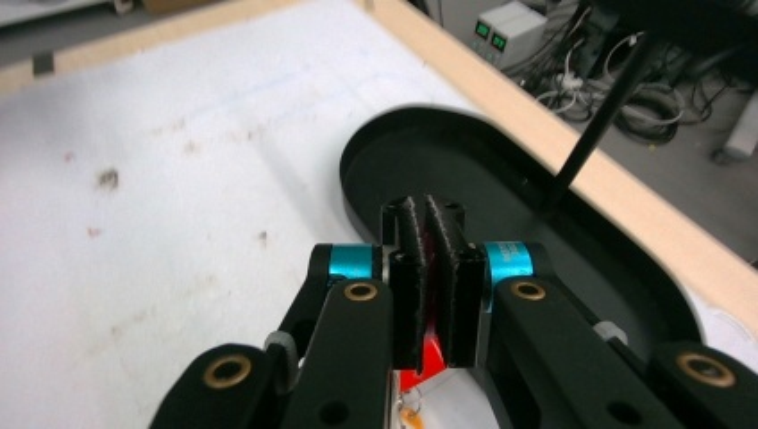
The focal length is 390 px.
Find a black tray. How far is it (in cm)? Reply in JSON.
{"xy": [424, 151], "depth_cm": 36.8}
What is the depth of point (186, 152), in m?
0.364
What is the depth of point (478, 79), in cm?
45.0
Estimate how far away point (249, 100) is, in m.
0.406
